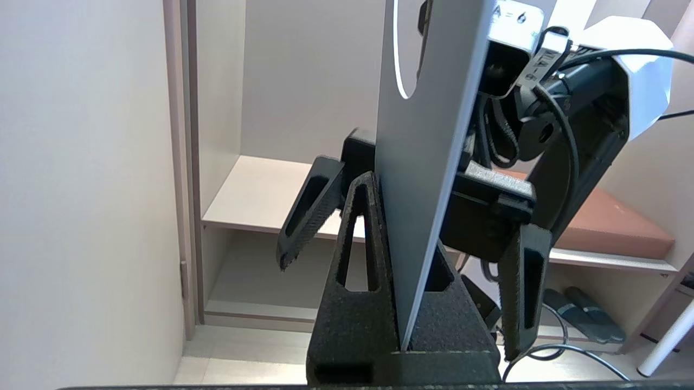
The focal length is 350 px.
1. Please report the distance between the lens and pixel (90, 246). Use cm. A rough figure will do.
50 cm
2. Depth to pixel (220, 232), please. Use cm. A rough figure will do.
119 cm
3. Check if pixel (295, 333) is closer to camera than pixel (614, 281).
yes
